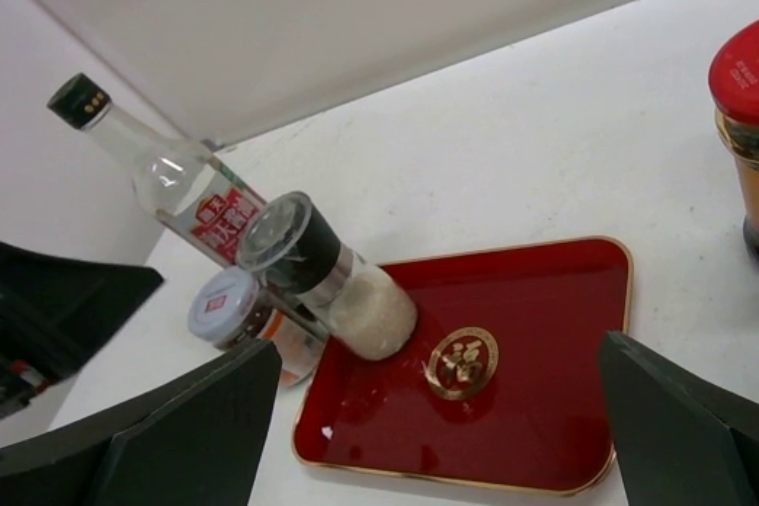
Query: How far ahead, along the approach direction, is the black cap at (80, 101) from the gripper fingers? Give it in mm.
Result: 235 mm
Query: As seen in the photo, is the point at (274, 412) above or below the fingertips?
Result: below
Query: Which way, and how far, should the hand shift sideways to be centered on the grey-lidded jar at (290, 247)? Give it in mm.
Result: left: 94 mm
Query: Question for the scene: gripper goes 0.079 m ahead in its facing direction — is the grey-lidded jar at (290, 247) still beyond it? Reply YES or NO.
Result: YES
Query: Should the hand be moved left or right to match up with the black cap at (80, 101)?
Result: left
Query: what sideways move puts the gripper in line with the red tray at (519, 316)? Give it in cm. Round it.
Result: right: 5 cm
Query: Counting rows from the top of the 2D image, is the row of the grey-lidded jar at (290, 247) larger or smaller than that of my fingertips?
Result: smaller
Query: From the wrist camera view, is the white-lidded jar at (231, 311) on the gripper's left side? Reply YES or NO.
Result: YES
